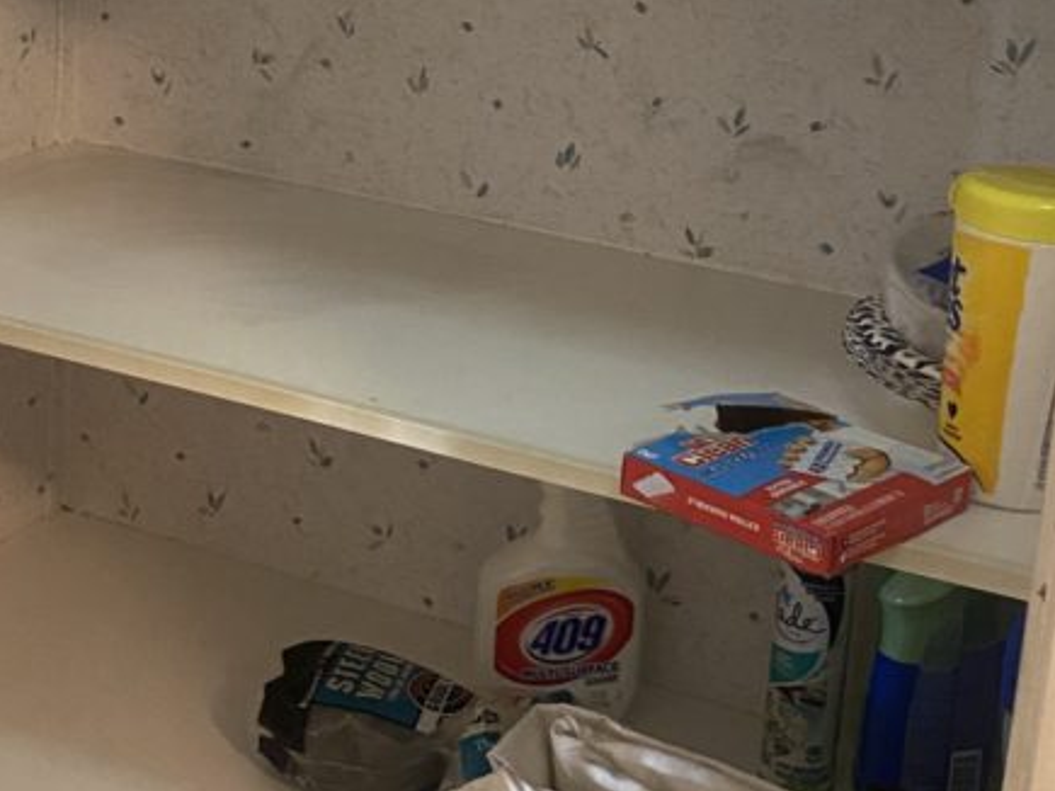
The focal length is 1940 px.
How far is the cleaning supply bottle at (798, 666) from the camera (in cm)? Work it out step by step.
Opposite edges: (812, 575), (795, 789)
Actual size: about 15.4 cm
Size in the image = sqrt((812 - 795)^2 + (789 - 575)^2) = 215 px
Distance from the camera = focal length * actual size / size in the image = 1940 * 15.4 / 215 = 139.0 cm
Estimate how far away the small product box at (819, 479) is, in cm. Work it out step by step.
Opposite edges: (642, 441), (925, 534)
Actual size: about 17.2 cm
Size in the image = sqrt((925 - 642)^2 + (534 - 441)^2) = 298 px
Distance from the camera = focal length * actual size / size in the image = 1940 * 17.2 / 298 = 112.0 cm
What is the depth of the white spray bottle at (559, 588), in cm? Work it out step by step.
Opposite edges: (558, 488), (558, 702)
Actual size: about 16.9 cm
Size in the image = 702 - 488 = 214 px
Distance from the camera = focal length * actual size / size in the image = 1940 * 16.9 / 214 = 153.2 cm
